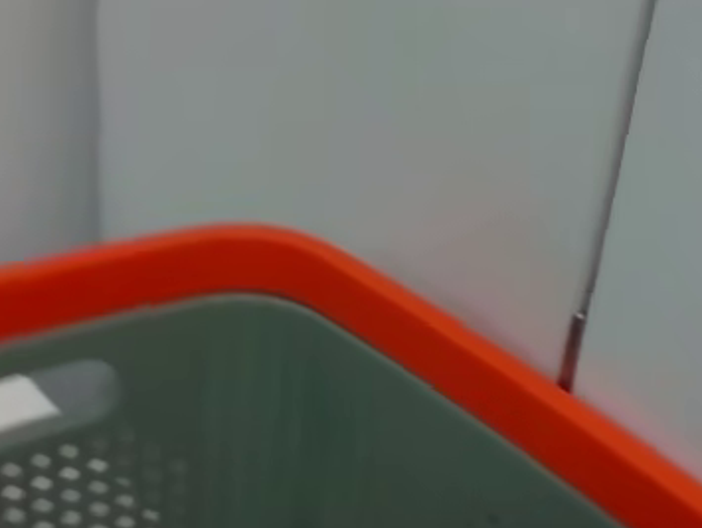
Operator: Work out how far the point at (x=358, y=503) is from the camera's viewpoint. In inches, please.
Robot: 17.6 inches
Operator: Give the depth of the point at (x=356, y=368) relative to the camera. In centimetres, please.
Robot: 42.4 centimetres
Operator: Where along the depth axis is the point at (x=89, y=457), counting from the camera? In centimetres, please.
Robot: 43.5 centimetres
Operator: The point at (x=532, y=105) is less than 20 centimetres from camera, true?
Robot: no
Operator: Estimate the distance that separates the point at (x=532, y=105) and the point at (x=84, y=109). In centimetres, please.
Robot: 41.7 centimetres
